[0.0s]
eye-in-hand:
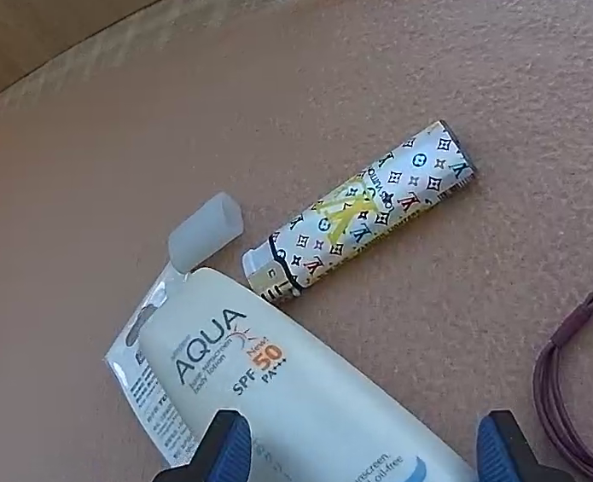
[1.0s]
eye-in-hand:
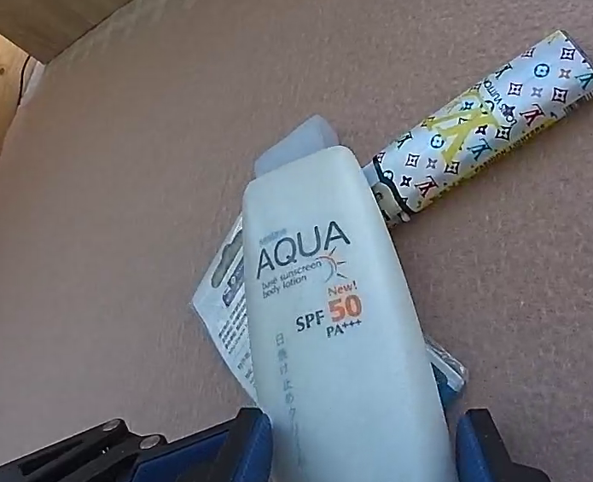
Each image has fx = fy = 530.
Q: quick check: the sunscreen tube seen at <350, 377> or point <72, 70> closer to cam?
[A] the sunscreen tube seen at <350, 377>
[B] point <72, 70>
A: [A]
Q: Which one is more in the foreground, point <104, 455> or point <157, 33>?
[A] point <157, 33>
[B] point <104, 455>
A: [B]
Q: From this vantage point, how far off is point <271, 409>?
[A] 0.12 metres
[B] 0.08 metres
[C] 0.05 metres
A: [A]
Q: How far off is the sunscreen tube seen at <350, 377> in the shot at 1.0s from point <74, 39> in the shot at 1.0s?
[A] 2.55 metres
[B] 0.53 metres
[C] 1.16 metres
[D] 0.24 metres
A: [B]
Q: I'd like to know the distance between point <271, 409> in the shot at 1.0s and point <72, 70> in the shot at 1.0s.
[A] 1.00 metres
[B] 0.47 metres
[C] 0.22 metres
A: [B]
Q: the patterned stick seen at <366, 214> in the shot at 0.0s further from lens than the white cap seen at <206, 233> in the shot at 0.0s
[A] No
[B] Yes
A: [A]
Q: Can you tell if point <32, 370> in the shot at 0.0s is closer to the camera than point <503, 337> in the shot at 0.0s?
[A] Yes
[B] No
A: [B]
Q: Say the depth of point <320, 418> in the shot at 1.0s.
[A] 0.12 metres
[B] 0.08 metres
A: [A]
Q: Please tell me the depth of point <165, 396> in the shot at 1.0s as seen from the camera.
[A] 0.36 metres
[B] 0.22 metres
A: [B]
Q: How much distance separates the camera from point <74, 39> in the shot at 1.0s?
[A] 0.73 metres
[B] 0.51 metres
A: [B]
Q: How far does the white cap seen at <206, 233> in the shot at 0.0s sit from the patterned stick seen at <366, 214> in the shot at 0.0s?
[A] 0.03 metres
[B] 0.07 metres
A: [B]
